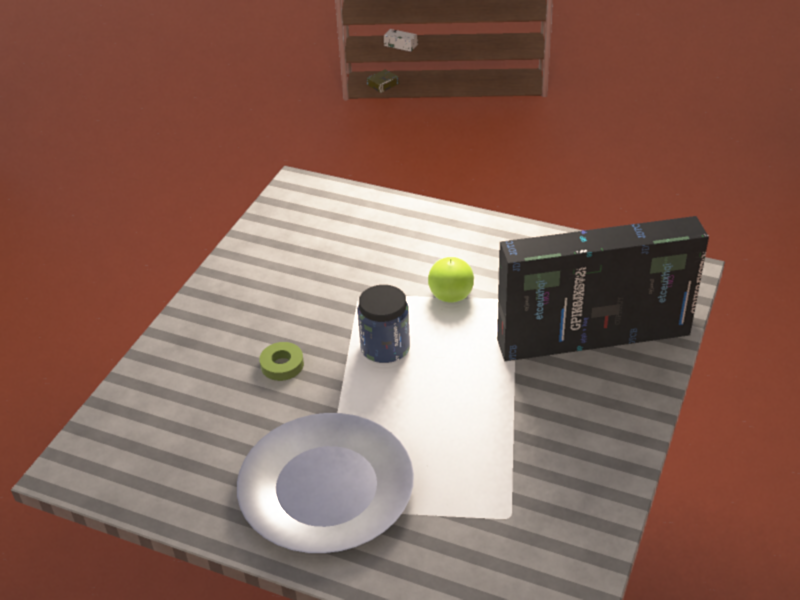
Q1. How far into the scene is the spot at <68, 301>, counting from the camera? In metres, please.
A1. It's roughly 3.00 meters from the lens.

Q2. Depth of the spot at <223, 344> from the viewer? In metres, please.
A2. Somewhere near 1.82 meters.

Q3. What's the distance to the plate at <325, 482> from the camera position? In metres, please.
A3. Around 1.59 meters.

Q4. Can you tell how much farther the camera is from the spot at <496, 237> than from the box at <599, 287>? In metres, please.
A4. It's 0.32 meters deeper.

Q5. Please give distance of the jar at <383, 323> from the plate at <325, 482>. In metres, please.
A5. I get 0.27 meters.

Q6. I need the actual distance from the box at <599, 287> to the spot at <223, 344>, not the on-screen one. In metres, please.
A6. It's about 0.62 meters.

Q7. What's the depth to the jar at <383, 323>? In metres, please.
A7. About 1.71 meters from the camera.

